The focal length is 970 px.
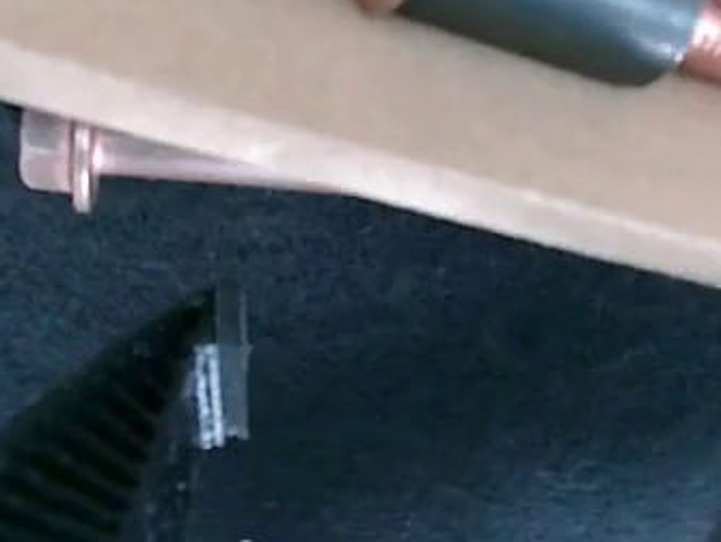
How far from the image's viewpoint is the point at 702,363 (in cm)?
16.5

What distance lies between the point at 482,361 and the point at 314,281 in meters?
0.033

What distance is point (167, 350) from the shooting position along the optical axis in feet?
0.390

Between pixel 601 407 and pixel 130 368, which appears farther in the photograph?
pixel 601 407

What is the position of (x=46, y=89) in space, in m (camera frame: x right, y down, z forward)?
(-0.029, -0.017, 0.090)

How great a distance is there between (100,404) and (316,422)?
75 millimetres

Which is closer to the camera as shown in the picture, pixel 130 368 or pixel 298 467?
pixel 130 368

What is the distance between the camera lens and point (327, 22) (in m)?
0.110

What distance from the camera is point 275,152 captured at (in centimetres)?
9.5

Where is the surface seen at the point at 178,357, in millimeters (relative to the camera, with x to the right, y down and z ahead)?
(-22, 10, 118)

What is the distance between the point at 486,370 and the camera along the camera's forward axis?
0.169 meters

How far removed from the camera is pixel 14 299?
16.5 cm

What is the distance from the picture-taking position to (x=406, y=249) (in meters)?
0.154

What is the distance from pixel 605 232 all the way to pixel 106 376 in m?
0.058

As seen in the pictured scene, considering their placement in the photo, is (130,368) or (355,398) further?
(355,398)

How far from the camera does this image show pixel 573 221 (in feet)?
0.331

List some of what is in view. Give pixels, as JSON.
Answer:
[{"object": "box", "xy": [298, 48]}]
